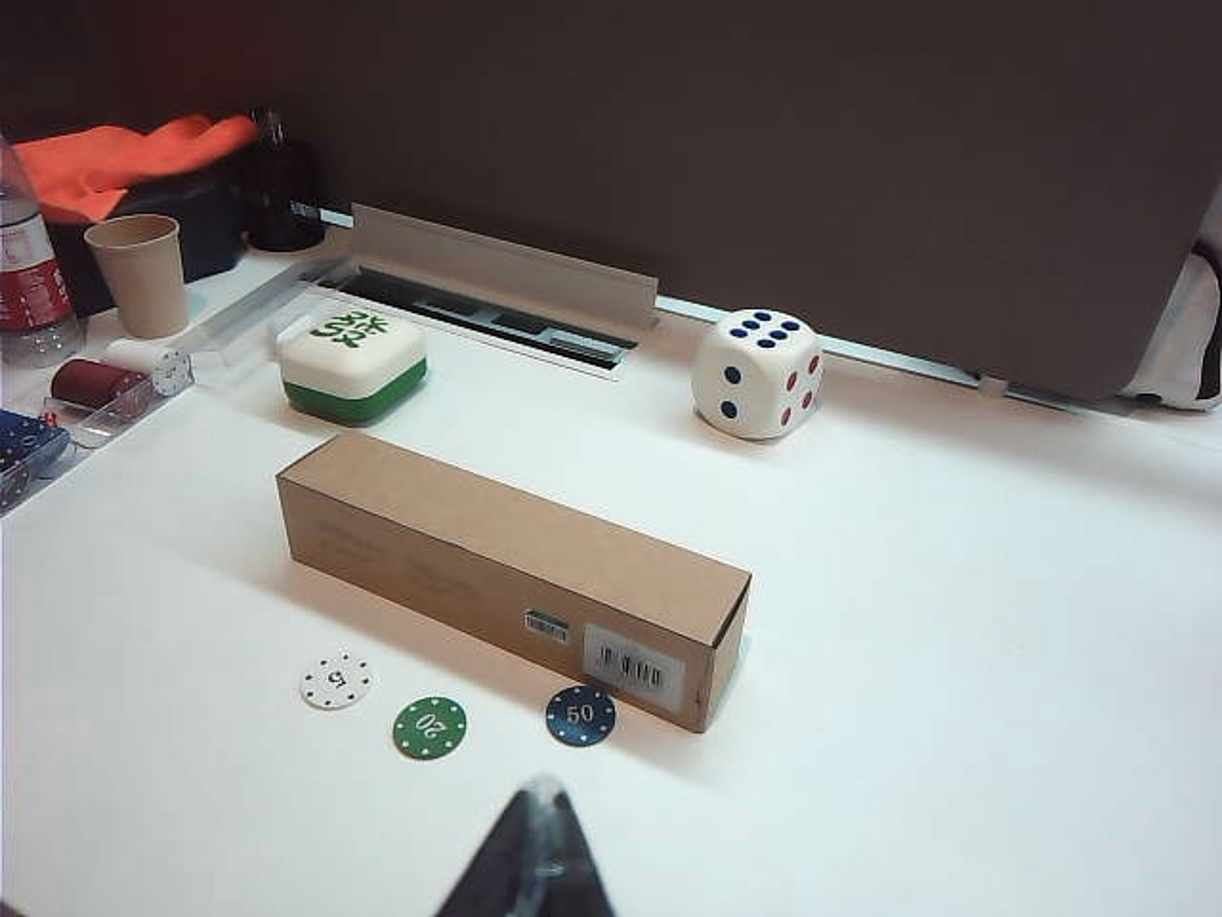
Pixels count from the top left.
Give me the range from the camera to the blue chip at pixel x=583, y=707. 48.4 centimetres.
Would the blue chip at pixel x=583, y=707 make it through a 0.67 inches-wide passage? nope
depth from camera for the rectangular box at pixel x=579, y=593 Its depth is about 46.5 centimetres.
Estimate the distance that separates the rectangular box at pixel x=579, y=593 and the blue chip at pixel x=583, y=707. Estimated: 6.9 centimetres.
